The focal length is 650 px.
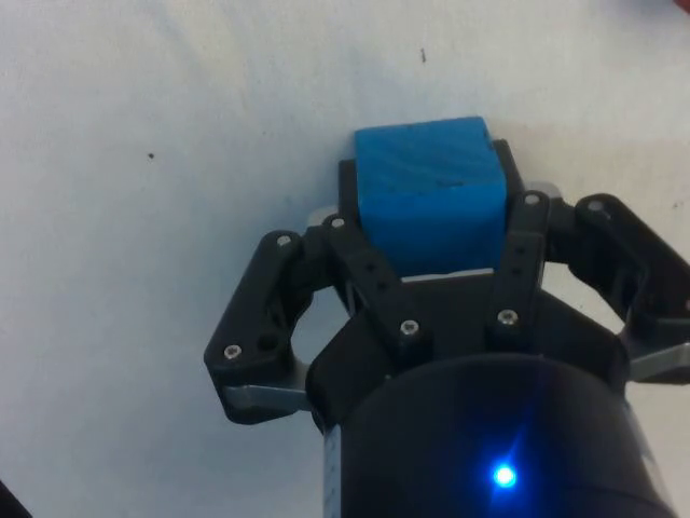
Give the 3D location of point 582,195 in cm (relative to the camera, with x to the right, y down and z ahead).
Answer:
(9.7, -3.1, 27.2)

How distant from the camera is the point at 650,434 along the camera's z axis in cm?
36.7

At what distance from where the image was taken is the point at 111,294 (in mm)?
311

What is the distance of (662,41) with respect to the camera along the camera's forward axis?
9.09 inches

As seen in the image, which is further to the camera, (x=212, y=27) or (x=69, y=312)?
(x=69, y=312)

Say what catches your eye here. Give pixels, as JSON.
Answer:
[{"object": "blue cube", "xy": [431, 196]}]

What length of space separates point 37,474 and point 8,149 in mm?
230

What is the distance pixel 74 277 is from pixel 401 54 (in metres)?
0.180

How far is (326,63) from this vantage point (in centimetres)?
23.8

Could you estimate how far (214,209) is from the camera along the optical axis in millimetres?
279

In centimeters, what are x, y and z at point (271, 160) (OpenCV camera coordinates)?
(-3.1, -4.4, 26.4)

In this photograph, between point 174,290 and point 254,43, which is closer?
point 254,43

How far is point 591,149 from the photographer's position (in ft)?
0.846

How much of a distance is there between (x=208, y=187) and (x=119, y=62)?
5.8 centimetres

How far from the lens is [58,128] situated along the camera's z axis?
10.13 inches

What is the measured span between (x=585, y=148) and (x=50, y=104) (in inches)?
8.12

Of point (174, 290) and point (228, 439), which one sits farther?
point (228, 439)

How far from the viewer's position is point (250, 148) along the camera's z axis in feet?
0.855
